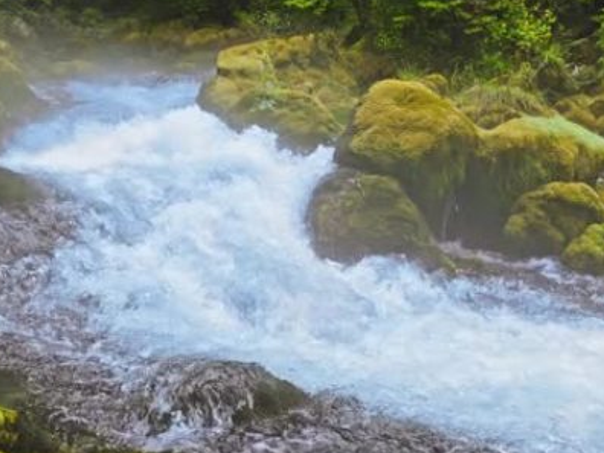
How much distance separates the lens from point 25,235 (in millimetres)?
9480

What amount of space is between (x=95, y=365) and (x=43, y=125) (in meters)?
9.00

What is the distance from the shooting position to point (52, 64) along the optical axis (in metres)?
21.7

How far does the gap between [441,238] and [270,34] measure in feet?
41.1

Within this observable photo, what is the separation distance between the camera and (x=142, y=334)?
7.88 m

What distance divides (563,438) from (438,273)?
440 cm

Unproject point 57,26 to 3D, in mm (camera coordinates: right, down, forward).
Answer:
(-8441, -6891, 25993)

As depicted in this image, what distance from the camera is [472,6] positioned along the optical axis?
18186 mm

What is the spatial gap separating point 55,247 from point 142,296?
1.50 meters

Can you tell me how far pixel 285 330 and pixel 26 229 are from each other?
363cm

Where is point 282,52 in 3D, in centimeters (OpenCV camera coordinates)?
(-45, -414, 1786)

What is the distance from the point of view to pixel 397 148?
462 inches

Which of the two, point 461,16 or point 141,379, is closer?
point 141,379

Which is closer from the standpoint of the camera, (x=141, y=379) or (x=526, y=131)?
(x=141, y=379)

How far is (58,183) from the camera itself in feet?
36.0

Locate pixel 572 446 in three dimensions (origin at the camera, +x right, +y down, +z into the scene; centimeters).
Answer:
(225, 183, 618)

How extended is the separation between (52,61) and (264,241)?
14656 mm

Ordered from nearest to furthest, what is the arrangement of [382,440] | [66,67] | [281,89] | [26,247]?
[382,440] → [26,247] → [281,89] → [66,67]

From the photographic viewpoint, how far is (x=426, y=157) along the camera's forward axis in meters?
11.8

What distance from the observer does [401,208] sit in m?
11.3

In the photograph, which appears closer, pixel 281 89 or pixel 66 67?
pixel 281 89

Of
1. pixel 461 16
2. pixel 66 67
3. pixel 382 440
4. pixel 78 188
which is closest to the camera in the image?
pixel 382 440

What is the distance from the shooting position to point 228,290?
9.37 m
